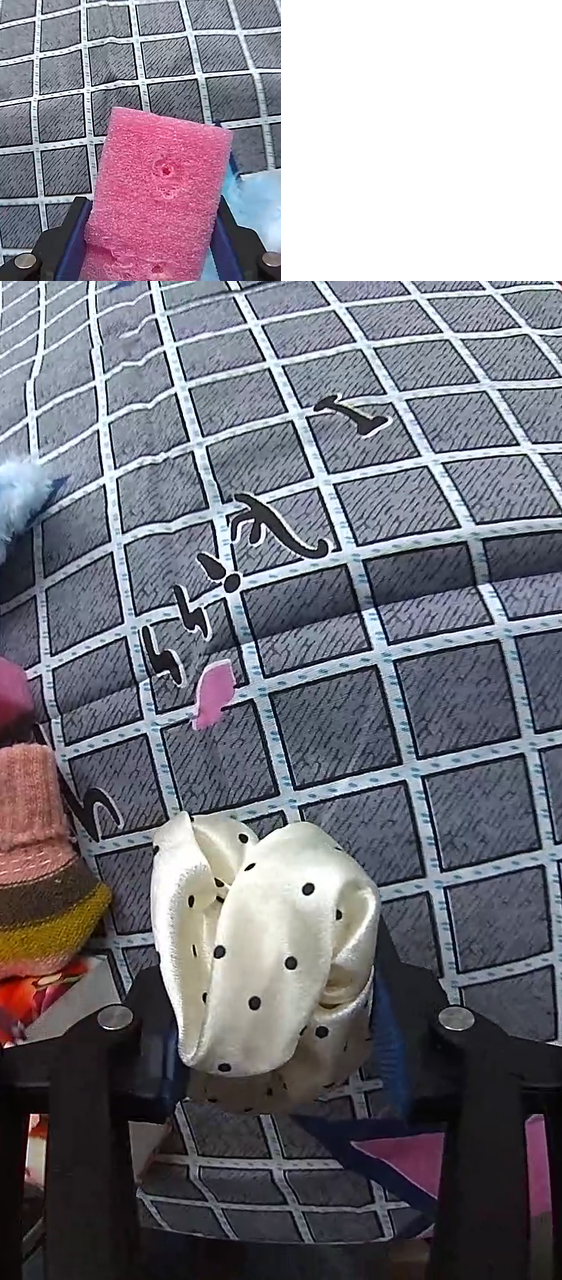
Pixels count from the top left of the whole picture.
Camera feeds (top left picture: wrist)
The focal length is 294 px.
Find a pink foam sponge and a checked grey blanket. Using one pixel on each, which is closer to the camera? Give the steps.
Pink foam sponge: at (157, 206), depth: about 10.3 cm
Checked grey blanket: at (58, 71), depth: about 26.3 cm
Comparison: 10.3 < 26.3
Closer to the camera: pink foam sponge
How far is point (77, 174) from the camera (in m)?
0.239
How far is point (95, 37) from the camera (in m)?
0.270
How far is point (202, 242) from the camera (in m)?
0.100
